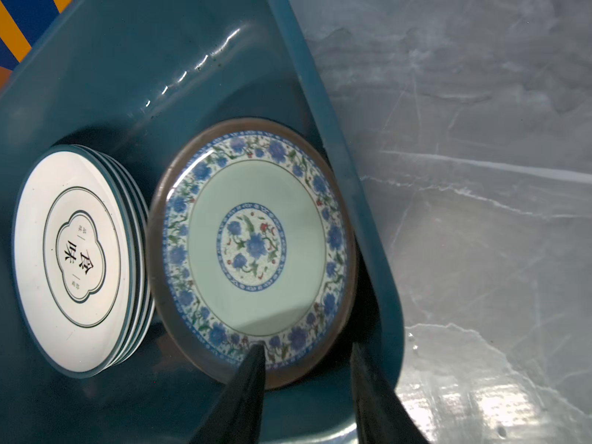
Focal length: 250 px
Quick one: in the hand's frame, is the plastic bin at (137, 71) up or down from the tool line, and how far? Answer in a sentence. It's 9.4 cm up in the gripper's frame.
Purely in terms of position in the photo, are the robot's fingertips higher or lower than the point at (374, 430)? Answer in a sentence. In the photo, the robot's fingertips appear higher than the point at (374, 430).
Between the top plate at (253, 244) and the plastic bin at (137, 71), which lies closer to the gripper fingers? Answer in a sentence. That would be the top plate.
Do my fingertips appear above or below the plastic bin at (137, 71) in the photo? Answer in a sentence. The fingertips appear below the plastic bin at (137, 71) in the photo.
